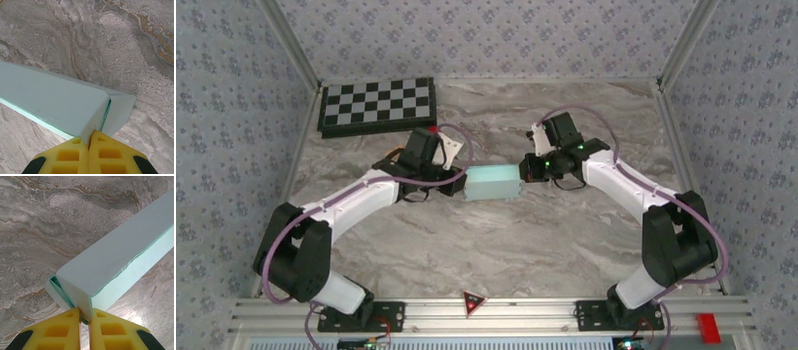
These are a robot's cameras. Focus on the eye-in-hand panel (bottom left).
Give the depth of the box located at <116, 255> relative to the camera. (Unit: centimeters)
9.0 cm
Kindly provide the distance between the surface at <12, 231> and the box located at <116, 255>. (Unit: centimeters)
15.7 cm
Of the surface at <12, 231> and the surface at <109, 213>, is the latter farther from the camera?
Yep
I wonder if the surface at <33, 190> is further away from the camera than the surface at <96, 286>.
Yep
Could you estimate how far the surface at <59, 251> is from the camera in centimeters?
20.2 cm
